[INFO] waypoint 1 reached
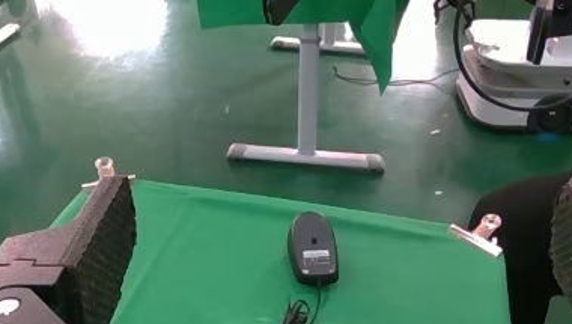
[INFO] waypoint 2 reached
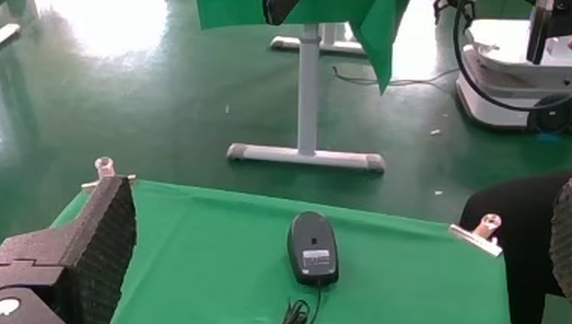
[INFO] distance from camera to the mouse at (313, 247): 0.84 m
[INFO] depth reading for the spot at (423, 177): 2.53 m
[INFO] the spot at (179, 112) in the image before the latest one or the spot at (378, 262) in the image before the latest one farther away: the spot at (179, 112) in the image before the latest one
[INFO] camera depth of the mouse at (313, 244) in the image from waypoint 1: 0.85 m
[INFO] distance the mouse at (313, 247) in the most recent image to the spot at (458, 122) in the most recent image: 2.20 m
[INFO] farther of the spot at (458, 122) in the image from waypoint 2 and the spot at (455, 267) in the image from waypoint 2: the spot at (458, 122) in the image from waypoint 2
